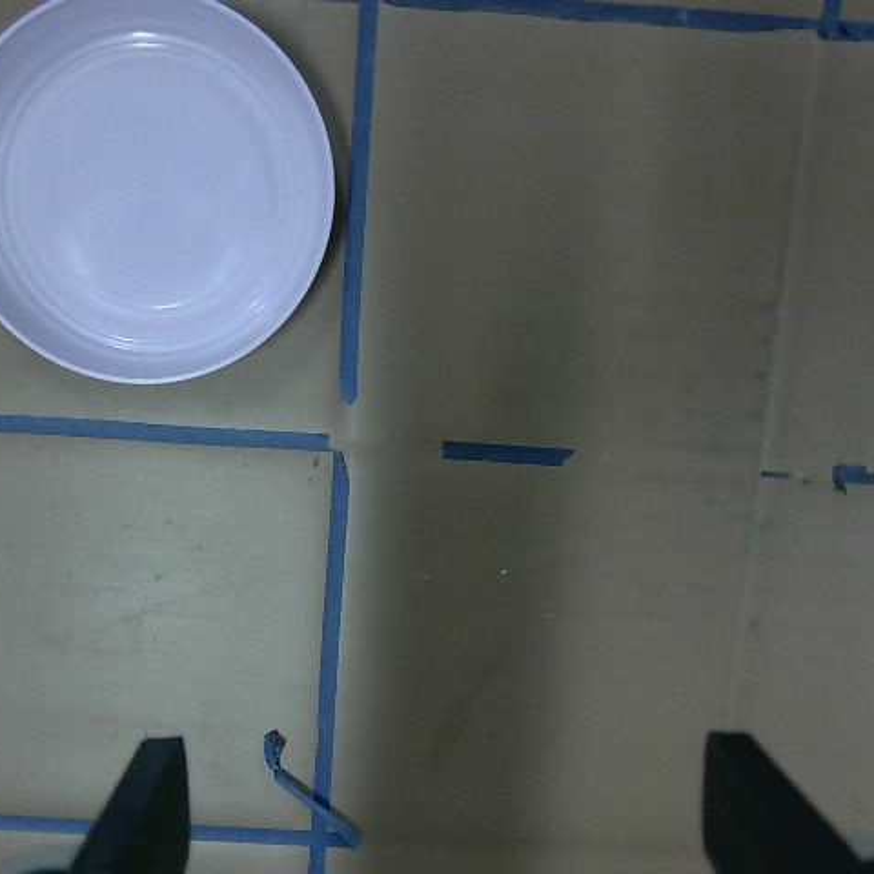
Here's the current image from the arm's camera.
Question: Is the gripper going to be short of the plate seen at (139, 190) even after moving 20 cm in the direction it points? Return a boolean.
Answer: True

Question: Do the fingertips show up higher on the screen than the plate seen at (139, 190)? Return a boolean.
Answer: False

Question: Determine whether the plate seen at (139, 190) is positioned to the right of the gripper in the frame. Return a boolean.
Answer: False

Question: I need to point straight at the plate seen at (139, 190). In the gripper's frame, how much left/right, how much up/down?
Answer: 14.4 cm to the left, then 16.0 cm up

